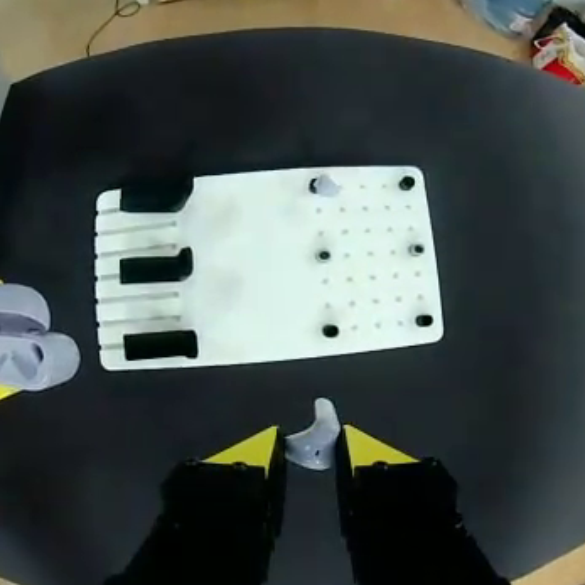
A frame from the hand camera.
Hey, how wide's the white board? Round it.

I'd put it at 6 inches.

